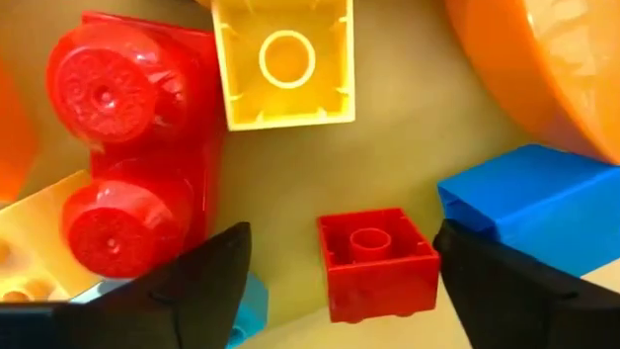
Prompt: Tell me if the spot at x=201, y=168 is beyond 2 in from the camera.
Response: Yes.

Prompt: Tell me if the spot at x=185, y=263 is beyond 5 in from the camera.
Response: No.

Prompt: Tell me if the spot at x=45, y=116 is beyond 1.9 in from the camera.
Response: Yes.

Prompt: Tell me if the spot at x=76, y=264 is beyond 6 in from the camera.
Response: No.

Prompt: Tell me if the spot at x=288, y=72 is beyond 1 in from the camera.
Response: Yes.

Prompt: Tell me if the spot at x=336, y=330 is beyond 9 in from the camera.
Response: No.

